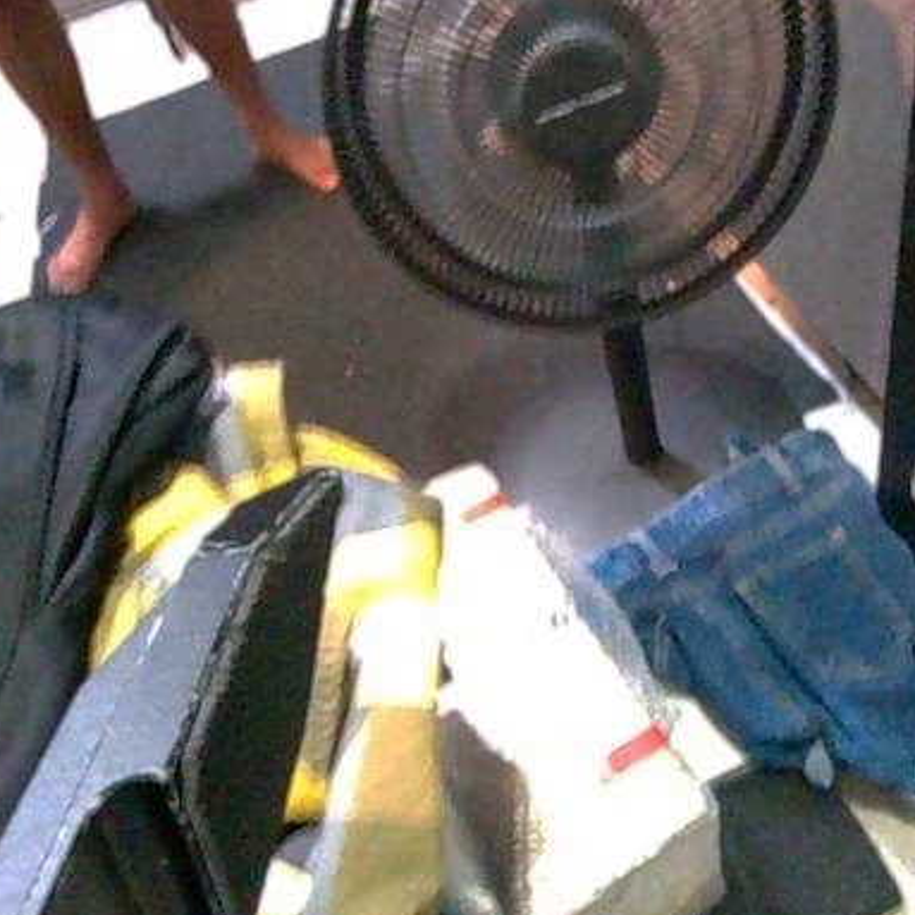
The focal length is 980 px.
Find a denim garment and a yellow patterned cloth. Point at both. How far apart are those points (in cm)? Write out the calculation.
Denim garment: pixel (770, 593), depth ≈ 79.1 cm
Yellow patterned cloth: pixel (366, 885), depth ≈ 27.2 cm
Difference in the image plane ≈ 25.7 cm
Depth difference = 79.1 − 27.2 = 51.9 cm
Distance = √(difference in the image plane² + depth difference²) = √(25.7² + 51.9²) = 57.9 cm
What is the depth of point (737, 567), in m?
0.809
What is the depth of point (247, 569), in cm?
8.6
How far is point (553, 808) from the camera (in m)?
0.574
